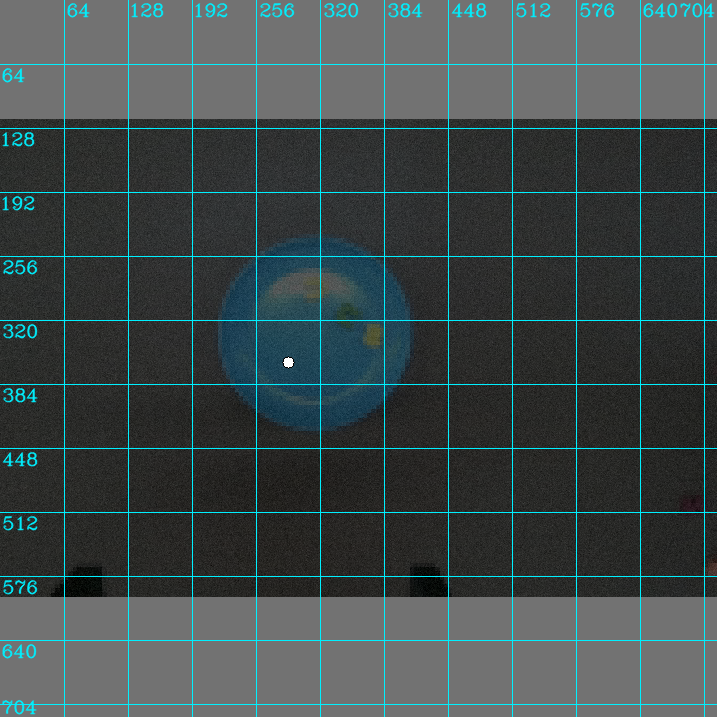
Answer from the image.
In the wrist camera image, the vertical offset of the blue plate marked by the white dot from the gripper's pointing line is 48 millimetres up.
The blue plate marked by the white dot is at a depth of 549 millimetres.
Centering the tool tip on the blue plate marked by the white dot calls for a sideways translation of 6 millimetres to the right.
